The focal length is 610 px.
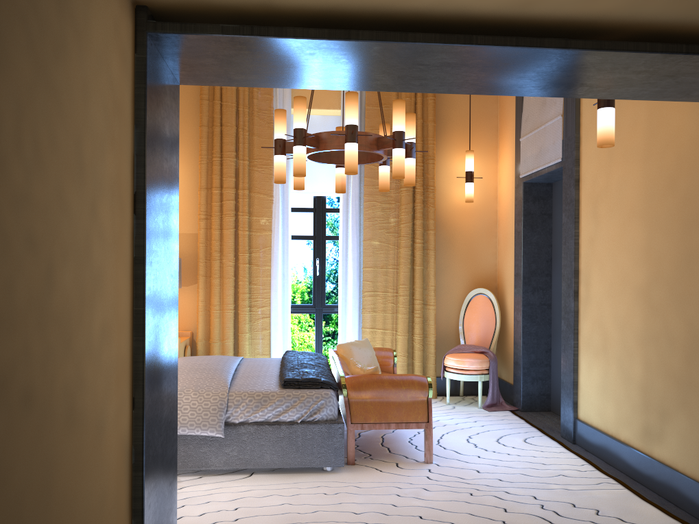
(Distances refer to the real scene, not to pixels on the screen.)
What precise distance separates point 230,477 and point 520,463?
1940mm

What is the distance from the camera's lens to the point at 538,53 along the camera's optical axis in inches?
88.3

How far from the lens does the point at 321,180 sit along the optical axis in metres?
6.59

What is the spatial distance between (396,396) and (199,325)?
2693 millimetres

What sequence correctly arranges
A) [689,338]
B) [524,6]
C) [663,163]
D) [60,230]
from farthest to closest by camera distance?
[663,163] → [689,338] → [524,6] → [60,230]

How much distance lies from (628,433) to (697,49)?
2.59 m

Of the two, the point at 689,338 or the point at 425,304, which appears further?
the point at 425,304

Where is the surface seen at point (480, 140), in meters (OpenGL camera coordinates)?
(1.40, 1.30, -6.53)

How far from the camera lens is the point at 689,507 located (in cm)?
328

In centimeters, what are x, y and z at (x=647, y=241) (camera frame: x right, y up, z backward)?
(184, 13, -375)

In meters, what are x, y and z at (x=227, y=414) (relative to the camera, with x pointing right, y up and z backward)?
(-0.77, -0.97, -3.83)

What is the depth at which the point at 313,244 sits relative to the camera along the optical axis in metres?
6.60

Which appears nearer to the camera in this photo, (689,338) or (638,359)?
(689,338)

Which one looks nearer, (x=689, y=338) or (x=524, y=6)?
(x=524, y=6)

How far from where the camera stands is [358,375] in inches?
160

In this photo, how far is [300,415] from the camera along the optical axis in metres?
3.87

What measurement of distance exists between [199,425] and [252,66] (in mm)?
2277

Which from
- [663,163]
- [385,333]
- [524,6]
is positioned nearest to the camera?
[524,6]

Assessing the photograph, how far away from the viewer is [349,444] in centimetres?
405

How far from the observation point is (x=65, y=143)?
145cm

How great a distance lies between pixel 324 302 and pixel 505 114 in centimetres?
274

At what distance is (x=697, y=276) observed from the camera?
327cm

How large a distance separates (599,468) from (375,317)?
2757mm
